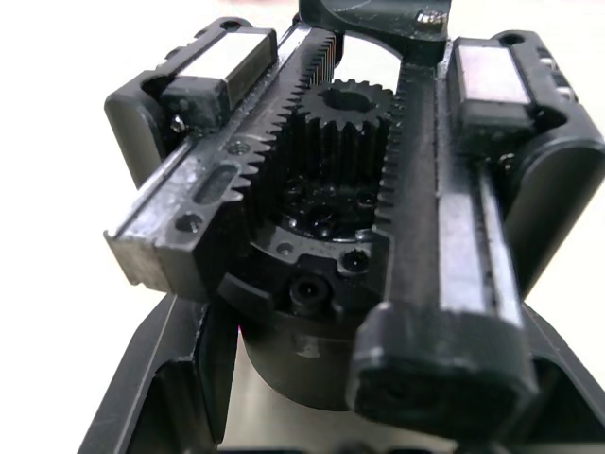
Which is closer: pixel x=506, y=55, pixel x=60, y=393?
pixel x=506, y=55
Compute the norm of the vector from pixel x=60, y=393 to pixel x=506, y=55. [centimetres]
about 11.8 cm
I'd like the distance from the camera to pixel x=253, y=59. [centimetres]
about 6.7 cm
